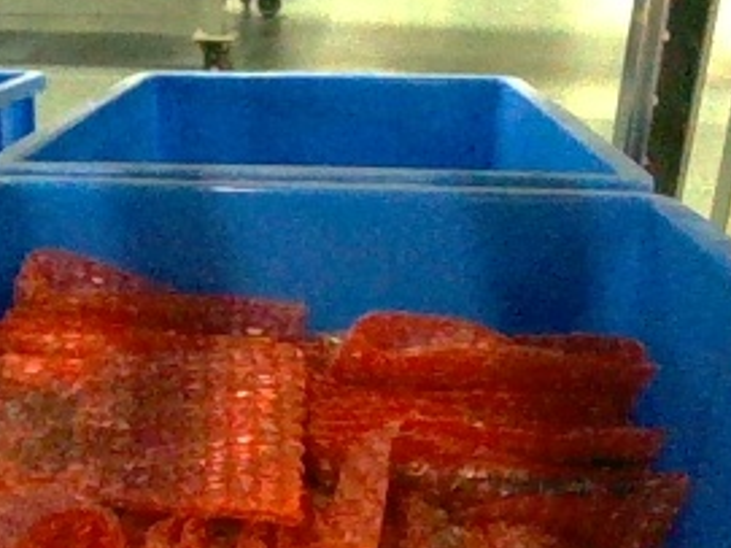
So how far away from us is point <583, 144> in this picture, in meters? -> 0.680 m
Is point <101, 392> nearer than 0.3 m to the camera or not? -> no
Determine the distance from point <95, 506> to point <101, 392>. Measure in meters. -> 0.112 m
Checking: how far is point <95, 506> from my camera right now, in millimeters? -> 338 mm
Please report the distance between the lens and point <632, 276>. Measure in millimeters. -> 534 mm
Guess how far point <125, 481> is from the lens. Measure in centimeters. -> 38.6 cm
